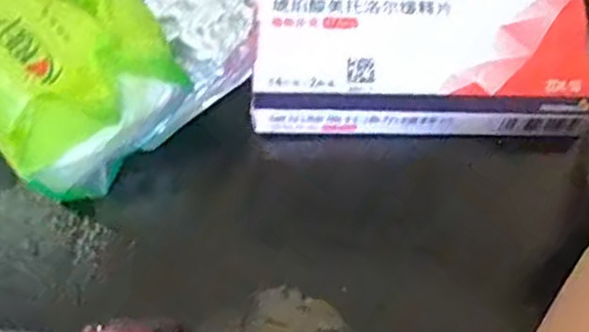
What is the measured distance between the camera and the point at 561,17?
0.931 feet

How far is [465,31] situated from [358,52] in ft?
0.15

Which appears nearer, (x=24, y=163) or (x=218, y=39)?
(x=24, y=163)

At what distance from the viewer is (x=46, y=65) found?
0.27 meters

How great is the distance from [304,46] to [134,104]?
7.1cm

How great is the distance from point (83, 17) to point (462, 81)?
14.9cm

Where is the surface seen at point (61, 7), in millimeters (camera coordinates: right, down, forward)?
(-87, -60, 270)

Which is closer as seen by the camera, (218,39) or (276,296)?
(276,296)

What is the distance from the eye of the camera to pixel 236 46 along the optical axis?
30.6 centimetres

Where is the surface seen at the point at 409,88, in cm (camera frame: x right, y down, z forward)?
(4.6, -3.1, 27.6)

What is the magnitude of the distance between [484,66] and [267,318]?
131 mm

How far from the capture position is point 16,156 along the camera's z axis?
0.28 metres

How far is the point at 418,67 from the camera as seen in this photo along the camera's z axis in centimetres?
27.8

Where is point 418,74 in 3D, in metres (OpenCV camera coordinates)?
(0.050, -0.037, 0.278)

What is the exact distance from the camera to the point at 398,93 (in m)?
0.28

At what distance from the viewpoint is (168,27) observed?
30.5 centimetres

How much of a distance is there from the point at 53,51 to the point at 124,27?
0.03 m

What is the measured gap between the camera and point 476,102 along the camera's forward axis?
0.893ft

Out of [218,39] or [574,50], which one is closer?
[574,50]

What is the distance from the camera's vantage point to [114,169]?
0.972 feet

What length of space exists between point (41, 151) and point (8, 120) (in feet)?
0.06
